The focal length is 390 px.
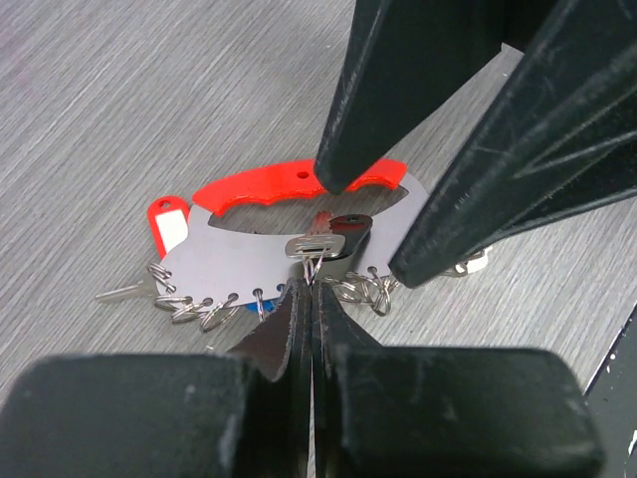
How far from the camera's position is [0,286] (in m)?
0.21

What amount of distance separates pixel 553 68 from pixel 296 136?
0.17 meters

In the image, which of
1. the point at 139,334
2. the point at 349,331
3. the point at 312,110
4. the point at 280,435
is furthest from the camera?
the point at 312,110

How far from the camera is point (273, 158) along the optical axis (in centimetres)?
22.6

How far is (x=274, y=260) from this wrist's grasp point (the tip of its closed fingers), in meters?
0.03

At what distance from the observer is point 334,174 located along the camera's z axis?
12.4 cm

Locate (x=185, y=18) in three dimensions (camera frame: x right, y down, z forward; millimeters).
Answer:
(-84, -140, 243)

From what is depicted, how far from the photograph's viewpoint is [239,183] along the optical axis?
0.20m

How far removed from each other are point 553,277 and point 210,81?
9.04 inches

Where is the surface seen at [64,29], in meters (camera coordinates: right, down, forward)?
(-0.159, -0.132, 0.240)

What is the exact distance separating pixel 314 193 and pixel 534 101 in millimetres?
139

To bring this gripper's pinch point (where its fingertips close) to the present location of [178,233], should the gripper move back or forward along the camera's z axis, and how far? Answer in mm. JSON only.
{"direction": "forward", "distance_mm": 45}

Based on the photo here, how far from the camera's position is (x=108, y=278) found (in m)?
0.21

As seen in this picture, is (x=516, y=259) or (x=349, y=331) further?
(x=516, y=259)

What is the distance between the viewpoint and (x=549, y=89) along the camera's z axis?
68 millimetres

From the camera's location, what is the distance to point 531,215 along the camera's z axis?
0.10 meters

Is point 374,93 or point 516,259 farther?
point 516,259

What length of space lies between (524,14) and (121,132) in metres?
0.21

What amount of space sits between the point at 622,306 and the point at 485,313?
3.06 inches

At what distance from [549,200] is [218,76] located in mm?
203

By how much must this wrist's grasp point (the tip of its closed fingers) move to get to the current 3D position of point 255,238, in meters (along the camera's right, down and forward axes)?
(-0.025, -0.019, 0.025)

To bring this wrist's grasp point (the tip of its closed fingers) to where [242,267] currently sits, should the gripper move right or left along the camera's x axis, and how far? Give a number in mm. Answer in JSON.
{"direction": "left", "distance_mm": 29}

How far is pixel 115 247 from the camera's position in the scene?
0.705ft

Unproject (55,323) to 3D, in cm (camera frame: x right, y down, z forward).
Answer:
(-14.1, 4.4, 20.6)

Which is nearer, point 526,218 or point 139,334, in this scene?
point 526,218

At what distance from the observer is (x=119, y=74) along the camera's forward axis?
23.5cm

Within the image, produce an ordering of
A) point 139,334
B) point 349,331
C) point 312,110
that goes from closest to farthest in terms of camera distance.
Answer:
point 349,331
point 139,334
point 312,110
